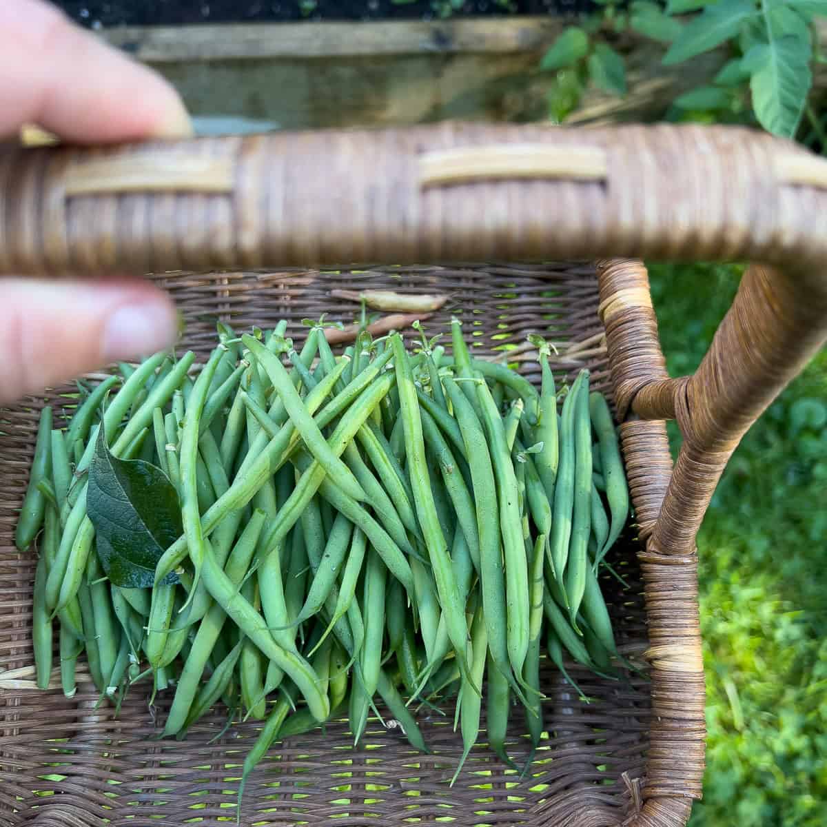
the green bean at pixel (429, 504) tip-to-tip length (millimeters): 135
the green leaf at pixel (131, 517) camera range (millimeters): 481
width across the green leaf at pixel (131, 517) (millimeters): 34
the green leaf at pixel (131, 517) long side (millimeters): 65
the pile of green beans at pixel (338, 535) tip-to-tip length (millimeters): 241
